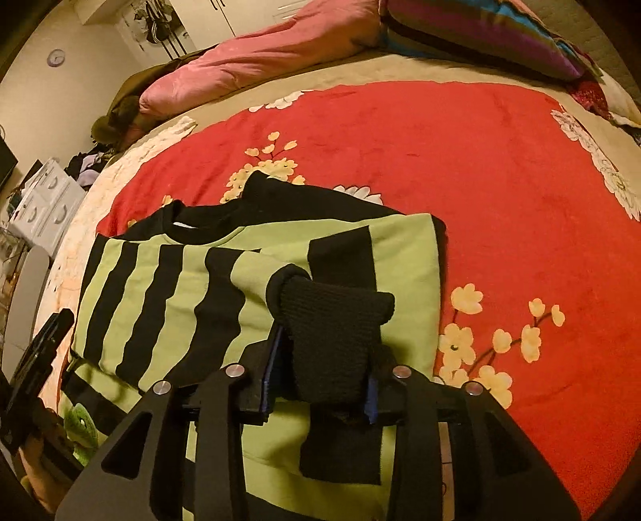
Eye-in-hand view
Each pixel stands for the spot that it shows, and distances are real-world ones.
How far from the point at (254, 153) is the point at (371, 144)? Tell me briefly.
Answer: The point at (371, 144) and the point at (254, 153) are 5.7in apart.
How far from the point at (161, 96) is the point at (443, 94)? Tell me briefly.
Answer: The point at (443, 94) and the point at (161, 96) are 34.5in apart.
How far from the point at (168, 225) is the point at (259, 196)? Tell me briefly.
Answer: The point at (259, 196) and the point at (168, 225) are 5.1in apart.
